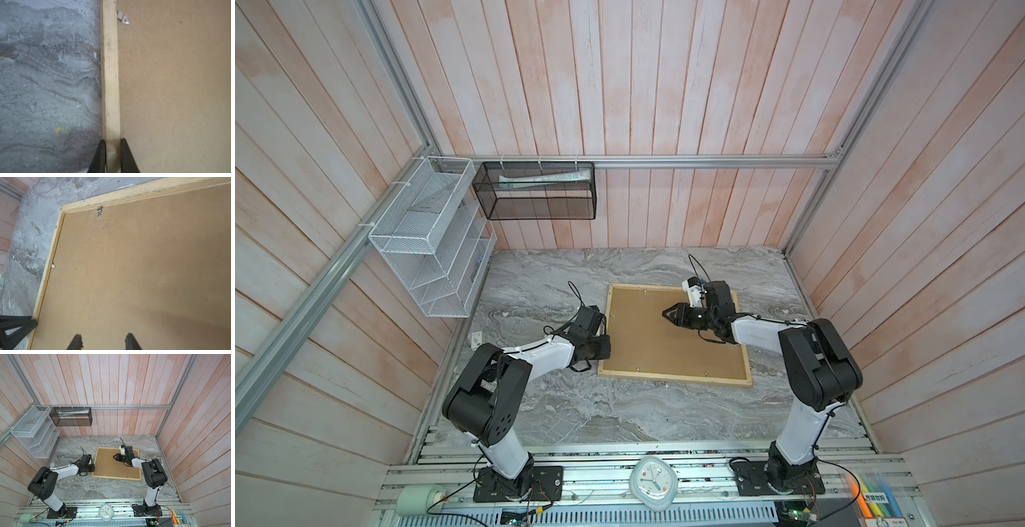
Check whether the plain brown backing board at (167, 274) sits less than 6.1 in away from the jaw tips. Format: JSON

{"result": true}

